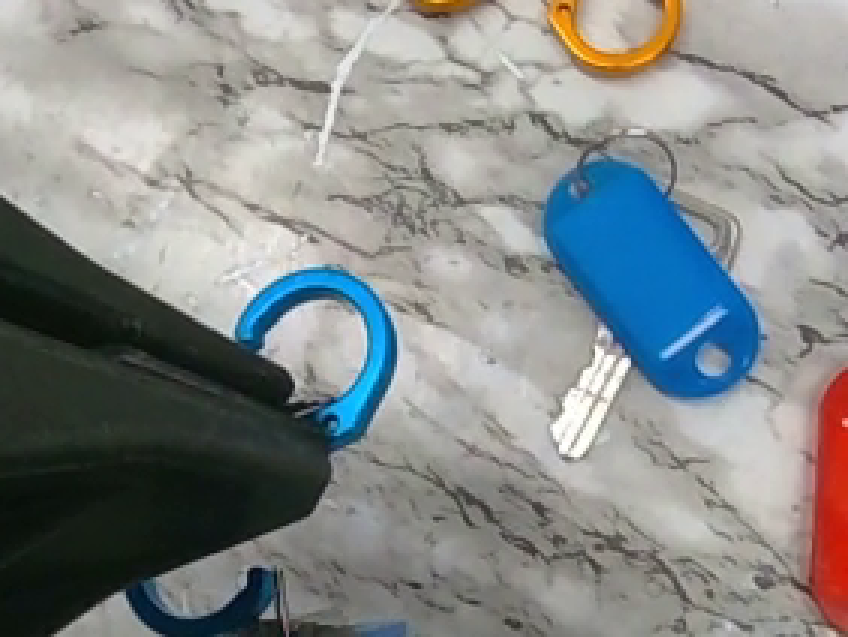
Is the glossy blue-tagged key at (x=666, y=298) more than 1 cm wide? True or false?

true

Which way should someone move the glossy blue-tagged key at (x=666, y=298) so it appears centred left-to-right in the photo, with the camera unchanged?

left

